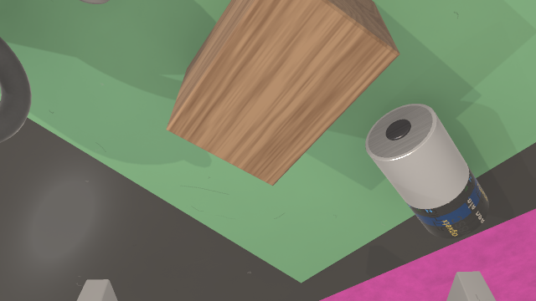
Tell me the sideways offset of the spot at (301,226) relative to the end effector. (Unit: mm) My estimate is 15 mm to the right.
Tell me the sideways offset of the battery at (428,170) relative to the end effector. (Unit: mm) My estimate is 63 mm to the right.
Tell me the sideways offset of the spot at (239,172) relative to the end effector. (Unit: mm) My estimate is 19 mm to the left.
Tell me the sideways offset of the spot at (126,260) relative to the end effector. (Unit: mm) My estimate is 93 mm to the left.
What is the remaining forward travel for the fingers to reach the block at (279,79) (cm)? Approx. 4.9 cm.
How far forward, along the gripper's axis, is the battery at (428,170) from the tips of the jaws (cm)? 6.4 cm forward.
